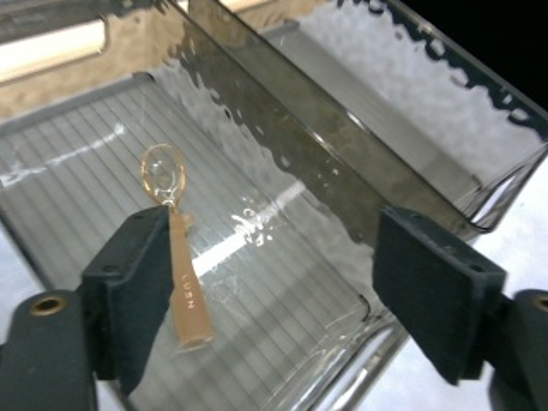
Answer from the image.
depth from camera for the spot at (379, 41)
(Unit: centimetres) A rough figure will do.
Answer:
35 cm
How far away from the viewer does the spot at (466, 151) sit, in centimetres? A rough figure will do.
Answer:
35 cm
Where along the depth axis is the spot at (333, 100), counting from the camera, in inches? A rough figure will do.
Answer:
9 in
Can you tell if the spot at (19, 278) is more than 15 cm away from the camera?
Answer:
Yep
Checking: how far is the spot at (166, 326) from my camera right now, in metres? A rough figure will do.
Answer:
0.20 m
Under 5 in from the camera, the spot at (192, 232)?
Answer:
Nope
